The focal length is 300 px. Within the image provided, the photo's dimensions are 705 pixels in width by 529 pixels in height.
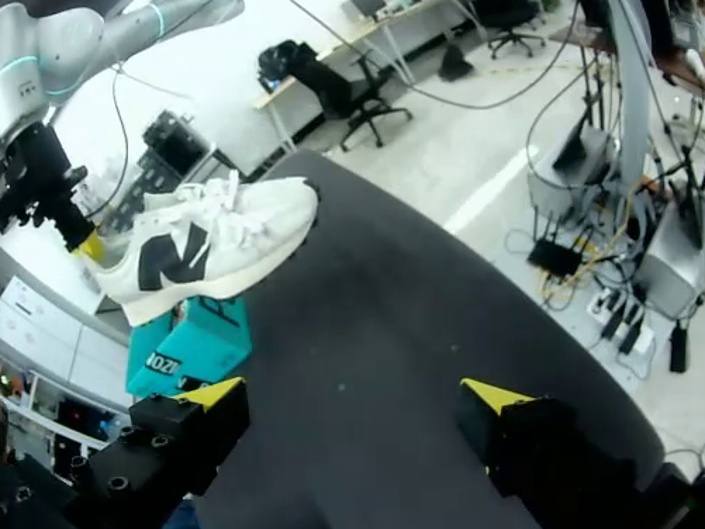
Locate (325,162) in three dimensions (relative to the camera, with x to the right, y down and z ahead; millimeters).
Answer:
(-77, -293, 817)

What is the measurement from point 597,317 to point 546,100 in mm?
1683

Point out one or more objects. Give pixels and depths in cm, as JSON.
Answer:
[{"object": "sneaker", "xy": [206, 249], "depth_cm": 26.5}, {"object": "shoebox", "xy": [186, 349], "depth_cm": 46.6}]

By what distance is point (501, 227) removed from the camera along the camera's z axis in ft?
4.143

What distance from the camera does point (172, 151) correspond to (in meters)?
2.239

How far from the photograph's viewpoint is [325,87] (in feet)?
6.096

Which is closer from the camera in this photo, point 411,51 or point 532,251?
point 532,251

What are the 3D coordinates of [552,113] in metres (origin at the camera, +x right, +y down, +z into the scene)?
(1.324, -1.017, 1.460)

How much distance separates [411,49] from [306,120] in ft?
5.621

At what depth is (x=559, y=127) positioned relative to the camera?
1.373 m

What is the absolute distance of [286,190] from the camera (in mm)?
291

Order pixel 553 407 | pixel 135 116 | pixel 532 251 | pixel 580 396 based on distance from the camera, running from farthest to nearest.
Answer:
pixel 135 116, pixel 532 251, pixel 580 396, pixel 553 407

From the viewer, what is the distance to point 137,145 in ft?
7.632

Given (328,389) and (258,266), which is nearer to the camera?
(258,266)

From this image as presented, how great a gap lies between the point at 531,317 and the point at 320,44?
341.1 cm

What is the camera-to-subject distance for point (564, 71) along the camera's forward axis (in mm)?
1591

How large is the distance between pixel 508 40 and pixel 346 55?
1.725 m

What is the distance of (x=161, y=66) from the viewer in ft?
6.623
